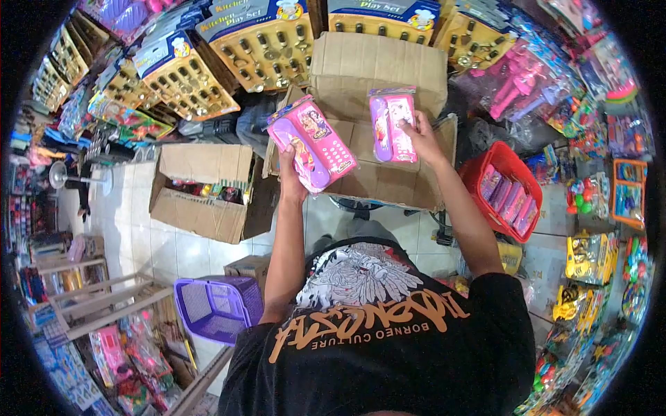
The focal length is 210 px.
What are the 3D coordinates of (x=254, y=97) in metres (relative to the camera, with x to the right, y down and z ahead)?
(-0.411, -0.580, 0.946)

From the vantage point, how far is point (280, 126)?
0.366 metres

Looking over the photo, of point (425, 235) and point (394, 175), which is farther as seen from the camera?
point (425, 235)

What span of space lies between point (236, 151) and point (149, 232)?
176.4cm

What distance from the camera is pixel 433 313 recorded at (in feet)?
0.697

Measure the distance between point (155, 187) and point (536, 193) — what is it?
5.280 feet

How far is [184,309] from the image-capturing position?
74.0 centimetres

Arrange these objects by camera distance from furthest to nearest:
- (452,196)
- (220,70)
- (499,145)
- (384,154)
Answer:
(499,145) → (220,70) → (384,154) → (452,196)

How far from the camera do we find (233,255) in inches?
60.20

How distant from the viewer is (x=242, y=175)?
629 mm

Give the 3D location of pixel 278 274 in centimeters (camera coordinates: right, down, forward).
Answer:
(-11.1, 13.1, 40.4)

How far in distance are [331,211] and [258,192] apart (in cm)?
94.9

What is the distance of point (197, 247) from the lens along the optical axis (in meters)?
1.511

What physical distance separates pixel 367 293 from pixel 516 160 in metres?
0.867

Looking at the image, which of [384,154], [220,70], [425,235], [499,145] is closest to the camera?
[384,154]

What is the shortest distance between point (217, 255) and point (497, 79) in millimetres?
2120

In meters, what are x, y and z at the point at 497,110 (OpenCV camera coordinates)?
(0.677, -0.409, 0.622)

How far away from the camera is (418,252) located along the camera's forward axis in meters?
1.434

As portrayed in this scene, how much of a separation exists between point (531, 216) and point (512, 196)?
0.167 m

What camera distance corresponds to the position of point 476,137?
82.5cm

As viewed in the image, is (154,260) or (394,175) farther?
(154,260)

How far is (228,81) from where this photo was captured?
63.3 centimetres
